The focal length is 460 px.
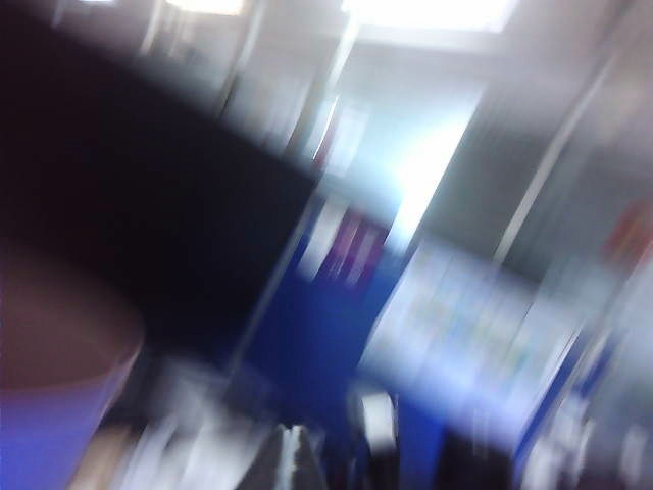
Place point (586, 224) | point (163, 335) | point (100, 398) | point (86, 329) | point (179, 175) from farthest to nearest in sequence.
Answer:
point (586, 224)
point (163, 335)
point (179, 175)
point (86, 329)
point (100, 398)

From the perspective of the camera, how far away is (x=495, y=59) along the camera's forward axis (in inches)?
68.28

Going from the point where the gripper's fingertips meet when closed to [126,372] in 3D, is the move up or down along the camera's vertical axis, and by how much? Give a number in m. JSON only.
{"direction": "down", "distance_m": 0.035}

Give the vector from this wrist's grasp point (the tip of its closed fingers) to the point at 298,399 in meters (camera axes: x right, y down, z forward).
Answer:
(-0.067, 0.279, 0.863)

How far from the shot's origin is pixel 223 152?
60.3 cm

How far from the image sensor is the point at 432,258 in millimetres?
840

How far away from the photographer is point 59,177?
0.472m

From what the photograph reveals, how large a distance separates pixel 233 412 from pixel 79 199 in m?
0.399

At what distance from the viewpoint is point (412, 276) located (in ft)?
2.804

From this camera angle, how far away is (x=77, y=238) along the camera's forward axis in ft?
1.683

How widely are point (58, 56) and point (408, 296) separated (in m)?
0.637

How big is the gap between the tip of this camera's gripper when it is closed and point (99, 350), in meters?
0.300

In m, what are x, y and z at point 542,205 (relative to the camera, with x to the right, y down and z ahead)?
(0.687, -0.134, 1.543)

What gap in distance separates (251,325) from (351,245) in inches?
12.24

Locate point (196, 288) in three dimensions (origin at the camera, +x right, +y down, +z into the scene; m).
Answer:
(-0.202, 0.061, 0.676)

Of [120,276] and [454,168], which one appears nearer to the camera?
[120,276]

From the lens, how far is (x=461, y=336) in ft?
2.599

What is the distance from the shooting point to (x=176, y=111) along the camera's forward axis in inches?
20.90

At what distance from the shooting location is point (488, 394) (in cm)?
75.8

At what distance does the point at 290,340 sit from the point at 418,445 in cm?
33.8

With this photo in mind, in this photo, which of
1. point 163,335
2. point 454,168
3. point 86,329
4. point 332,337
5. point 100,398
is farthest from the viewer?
point 454,168

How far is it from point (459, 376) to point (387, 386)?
140mm

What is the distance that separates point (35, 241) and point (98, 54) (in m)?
0.200

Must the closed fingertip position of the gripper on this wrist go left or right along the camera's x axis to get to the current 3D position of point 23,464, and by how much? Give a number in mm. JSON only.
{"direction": "left", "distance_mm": 144}

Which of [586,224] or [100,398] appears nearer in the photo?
[100,398]

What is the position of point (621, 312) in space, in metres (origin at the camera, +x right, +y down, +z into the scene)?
(0.838, 0.195, 1.361)
